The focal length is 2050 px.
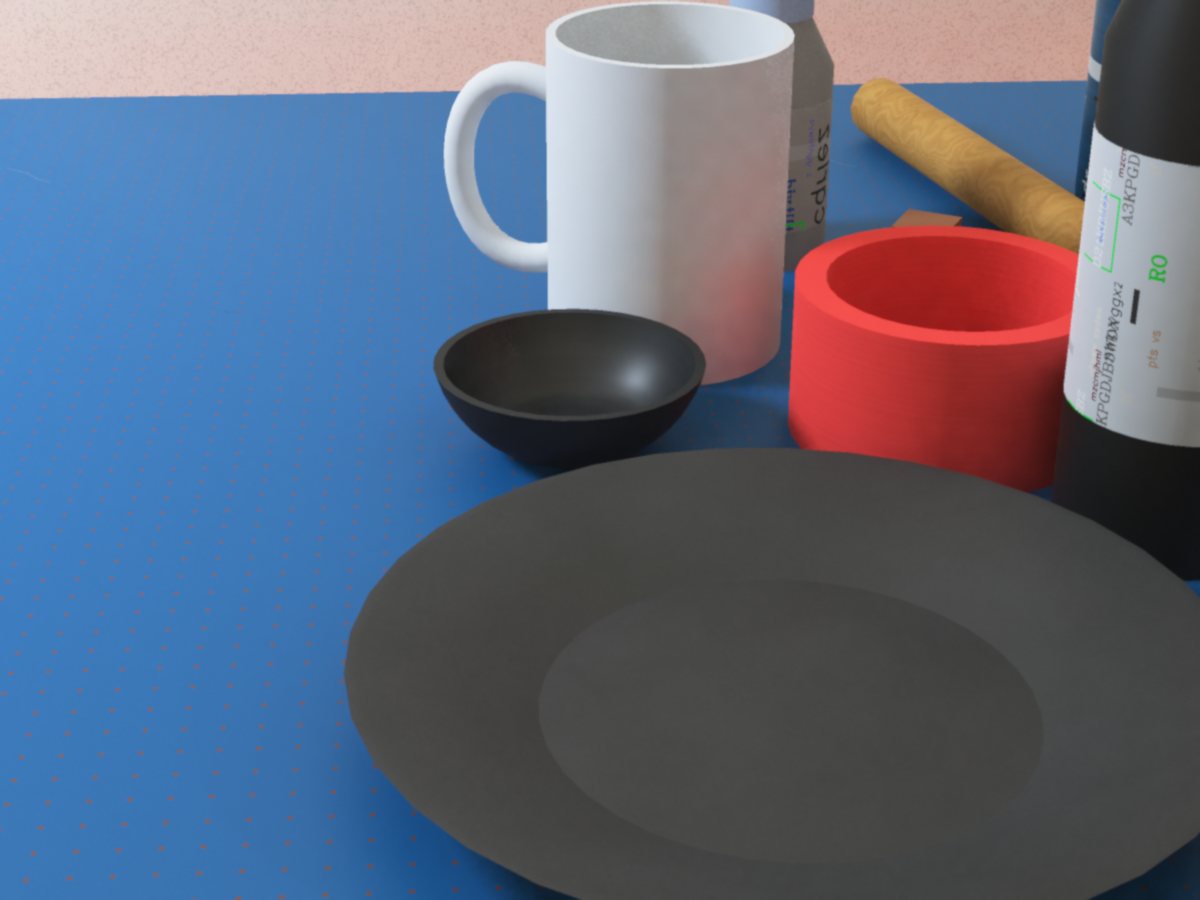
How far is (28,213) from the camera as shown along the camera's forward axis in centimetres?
79.8

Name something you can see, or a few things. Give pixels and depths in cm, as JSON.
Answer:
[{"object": "plate", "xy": [786, 684], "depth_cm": 49.5}]

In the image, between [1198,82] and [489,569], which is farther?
[489,569]

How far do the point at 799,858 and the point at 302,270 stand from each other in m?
0.377

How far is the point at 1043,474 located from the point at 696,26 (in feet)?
0.642

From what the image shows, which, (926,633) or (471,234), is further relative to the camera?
(471,234)

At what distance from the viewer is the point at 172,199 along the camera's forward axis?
81.3 cm

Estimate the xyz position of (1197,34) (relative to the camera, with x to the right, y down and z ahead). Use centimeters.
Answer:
(14.2, -9.9, 48.9)

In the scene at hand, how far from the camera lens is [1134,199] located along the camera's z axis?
0.512 m

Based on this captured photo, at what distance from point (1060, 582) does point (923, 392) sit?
8.0cm

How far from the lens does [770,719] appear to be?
0.482 metres

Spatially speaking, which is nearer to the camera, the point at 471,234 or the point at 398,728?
the point at 398,728

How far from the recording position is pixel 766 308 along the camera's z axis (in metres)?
0.663

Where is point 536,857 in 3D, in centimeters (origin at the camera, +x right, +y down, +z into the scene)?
(-1.3, 8.2, 41.3)

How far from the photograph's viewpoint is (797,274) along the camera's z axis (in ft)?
2.017

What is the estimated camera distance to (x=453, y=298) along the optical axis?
723 millimetres

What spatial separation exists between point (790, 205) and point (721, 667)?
0.902ft

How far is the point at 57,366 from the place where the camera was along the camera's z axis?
2.197ft
